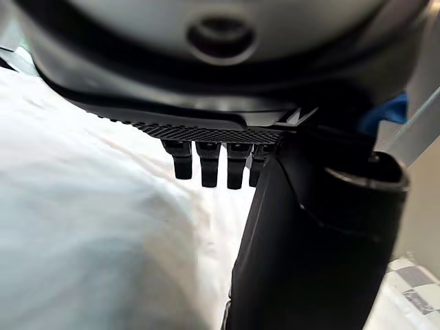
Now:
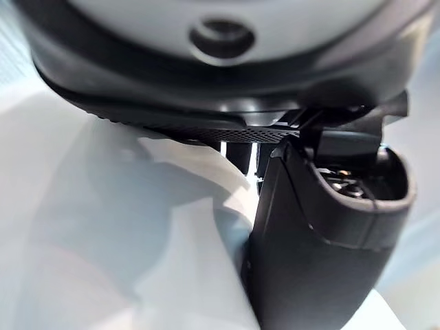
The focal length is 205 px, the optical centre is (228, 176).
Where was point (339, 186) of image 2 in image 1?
moved
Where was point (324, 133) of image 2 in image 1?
moved
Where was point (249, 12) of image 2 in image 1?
moved
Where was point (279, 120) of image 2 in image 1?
on the gripper
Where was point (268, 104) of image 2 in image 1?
on the gripper
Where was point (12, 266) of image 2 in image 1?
out of view
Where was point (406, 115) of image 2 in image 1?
moved
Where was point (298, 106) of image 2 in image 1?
on the gripper
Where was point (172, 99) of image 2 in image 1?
on the gripper
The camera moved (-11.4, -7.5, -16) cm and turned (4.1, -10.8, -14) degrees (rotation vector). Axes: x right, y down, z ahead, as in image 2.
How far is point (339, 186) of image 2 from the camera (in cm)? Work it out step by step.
In image 1: it moved, so can't triangulate
Estimated depth ≈ 4.8 cm
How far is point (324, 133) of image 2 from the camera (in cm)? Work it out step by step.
In image 1: it moved, so can't triangulate
Estimated depth ≈ 5.0 cm
